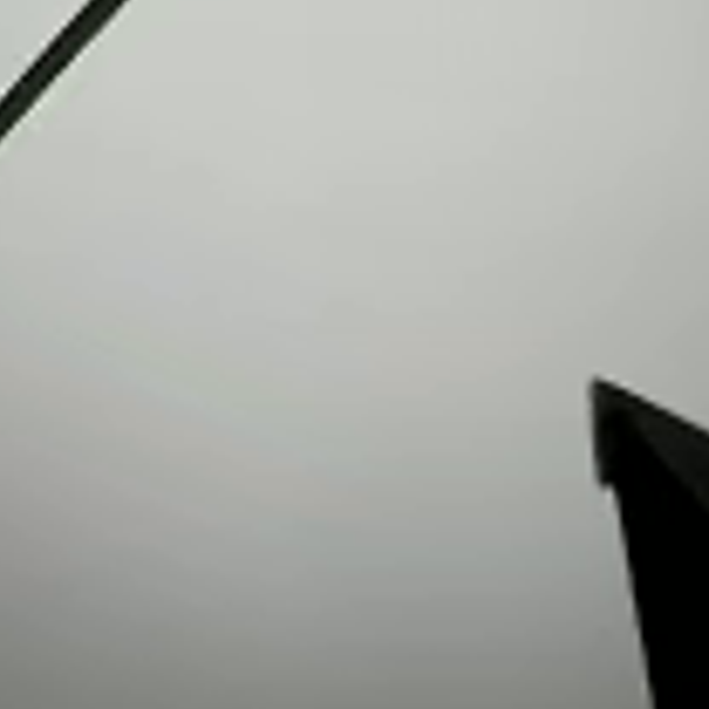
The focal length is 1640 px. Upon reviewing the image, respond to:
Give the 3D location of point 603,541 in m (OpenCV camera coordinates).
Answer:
(0.043, 0.033, 0.295)

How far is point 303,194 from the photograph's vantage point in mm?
286

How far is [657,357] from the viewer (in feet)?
0.948

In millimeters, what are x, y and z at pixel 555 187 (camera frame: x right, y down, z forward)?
(34, -29, 284)

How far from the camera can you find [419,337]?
0.951 feet

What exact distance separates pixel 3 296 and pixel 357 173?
0.221ft

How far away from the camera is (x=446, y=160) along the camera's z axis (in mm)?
284

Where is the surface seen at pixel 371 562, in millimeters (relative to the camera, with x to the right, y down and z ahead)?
(3, 37, 298)

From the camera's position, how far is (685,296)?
0.941 ft

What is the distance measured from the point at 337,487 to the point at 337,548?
0.011m

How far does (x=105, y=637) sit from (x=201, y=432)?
1.69 inches

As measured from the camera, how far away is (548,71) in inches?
11.03

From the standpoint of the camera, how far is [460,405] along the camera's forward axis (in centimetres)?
29.2

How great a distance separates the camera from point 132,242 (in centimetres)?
28.8

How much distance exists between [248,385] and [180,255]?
2.6 cm

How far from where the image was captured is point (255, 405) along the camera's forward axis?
0.293 m

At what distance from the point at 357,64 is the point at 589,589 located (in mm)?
101

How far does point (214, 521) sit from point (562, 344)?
0.228 ft
